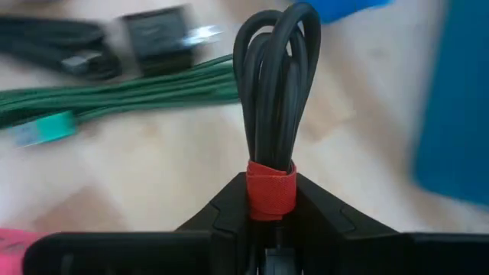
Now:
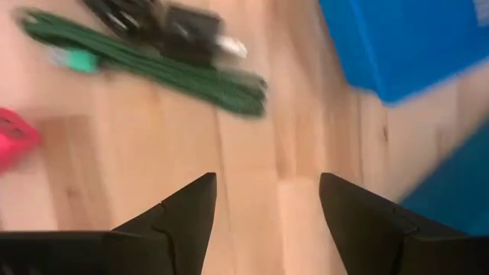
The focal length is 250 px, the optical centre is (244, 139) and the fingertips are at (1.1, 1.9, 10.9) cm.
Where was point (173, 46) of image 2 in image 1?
[148, 59]
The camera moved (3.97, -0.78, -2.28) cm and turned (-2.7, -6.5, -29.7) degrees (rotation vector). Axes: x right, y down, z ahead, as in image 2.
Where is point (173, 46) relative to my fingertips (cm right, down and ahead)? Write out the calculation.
In image 1: (148, 59)
Lens distortion: small
With the camera's turn undone = (148, 59) rotated by (2.7, 6.5, 29.7) degrees = (231, 19)
Parallax in x = 231 - 173 = 58 px
Pixels from centre = 231 - 244 = -13 px
Depth = (focal length · move right - pixels from centre · move ahead) / parallax = (250 · 3.97 - (-13) · (-2.28)) / 58 = (992.5 - 29.64) / 58 = 962.86 / 58 = 16.6 cm
Right of the camera = (x - centre x) · depth / focal length = (173 - 244) · 16.6 / 250 = -4.7 cm
Down from the camera = (y - centre y) · depth / focal length = (46 - 139) · 16.6 / 250 = -6.2 cm
From the fingertips = (right, down, depth) - fingertips = (-4.7, -6.2, 16.6) - (1.1, 1.9, 10.9) = (-5.8, -8.1, 5.7) cm
Is that point where the fingertips would close? no
